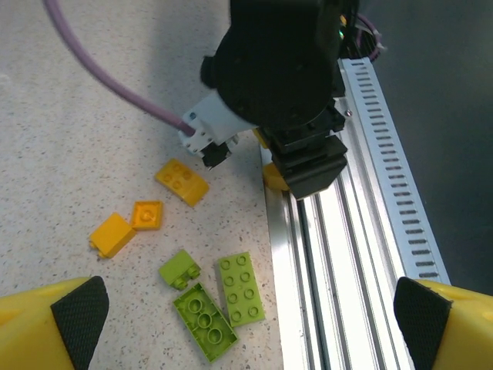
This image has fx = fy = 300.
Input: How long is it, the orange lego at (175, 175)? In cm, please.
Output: close to 5.8 cm
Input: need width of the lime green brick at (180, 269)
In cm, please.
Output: I'd estimate 3.1 cm.
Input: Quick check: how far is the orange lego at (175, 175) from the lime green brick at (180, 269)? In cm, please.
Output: About 11.2 cm, straight-line.
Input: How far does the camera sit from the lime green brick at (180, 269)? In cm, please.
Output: Looks like 28.3 cm.
